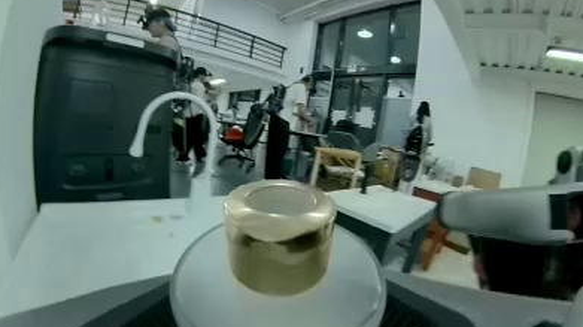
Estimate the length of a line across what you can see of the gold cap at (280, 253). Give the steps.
Real span: about 4.1 cm
Opposite edges: (280, 181), (280, 294)
Span in pixels = 294 - 181 = 113 px
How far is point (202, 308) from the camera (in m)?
0.073
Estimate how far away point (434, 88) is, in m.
4.001
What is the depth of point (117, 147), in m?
0.714
